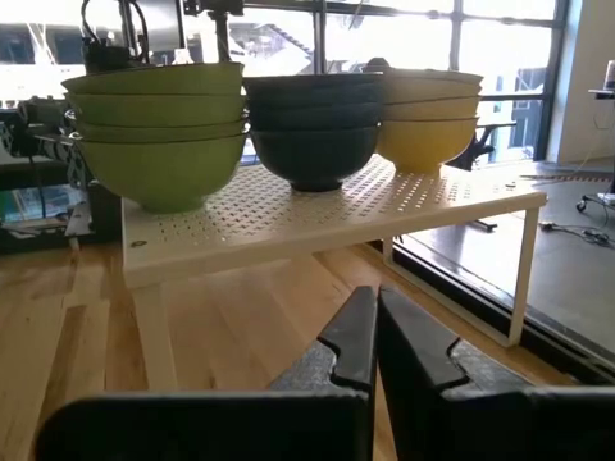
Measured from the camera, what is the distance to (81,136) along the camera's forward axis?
26.2 cm

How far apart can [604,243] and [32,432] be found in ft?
11.841

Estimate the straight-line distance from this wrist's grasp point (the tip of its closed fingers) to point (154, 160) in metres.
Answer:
0.200

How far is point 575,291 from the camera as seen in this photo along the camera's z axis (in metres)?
2.309

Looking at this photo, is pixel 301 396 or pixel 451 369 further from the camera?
pixel 451 369

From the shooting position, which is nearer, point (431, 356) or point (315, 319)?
point (431, 356)

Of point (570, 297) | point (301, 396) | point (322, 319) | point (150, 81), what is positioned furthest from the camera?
point (570, 297)

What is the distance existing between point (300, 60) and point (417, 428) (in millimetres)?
3992

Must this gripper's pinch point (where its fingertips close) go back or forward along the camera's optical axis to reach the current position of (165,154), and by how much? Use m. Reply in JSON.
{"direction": "forward", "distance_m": 0.153}

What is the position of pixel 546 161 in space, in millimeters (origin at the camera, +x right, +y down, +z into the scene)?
(3122, -894, 5176)

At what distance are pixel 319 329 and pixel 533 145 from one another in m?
5.655

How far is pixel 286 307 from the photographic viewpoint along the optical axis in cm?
46.8

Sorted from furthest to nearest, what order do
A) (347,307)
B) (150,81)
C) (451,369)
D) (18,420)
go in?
(18,420) → (150,81) → (347,307) → (451,369)

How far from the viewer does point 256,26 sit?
355.3 centimetres

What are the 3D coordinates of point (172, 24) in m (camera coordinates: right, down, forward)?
(-0.360, -0.551, 1.138)

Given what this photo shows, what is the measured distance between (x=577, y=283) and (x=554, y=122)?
3.343m

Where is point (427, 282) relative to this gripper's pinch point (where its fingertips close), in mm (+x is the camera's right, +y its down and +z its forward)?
(132, 47, 404)

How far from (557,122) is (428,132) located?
553.4cm

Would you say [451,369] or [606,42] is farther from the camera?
[606,42]

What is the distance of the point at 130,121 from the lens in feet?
0.819

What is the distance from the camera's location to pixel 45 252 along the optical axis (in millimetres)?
661

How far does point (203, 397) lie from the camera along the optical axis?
36 millimetres

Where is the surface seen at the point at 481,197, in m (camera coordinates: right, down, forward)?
(0.138, -0.026, 0.319)

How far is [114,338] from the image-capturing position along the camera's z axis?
0.433 metres

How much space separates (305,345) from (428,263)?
213 millimetres

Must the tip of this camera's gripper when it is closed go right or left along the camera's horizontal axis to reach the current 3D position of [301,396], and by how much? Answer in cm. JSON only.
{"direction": "left", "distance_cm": 2.0}

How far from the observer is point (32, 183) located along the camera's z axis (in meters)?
1.047
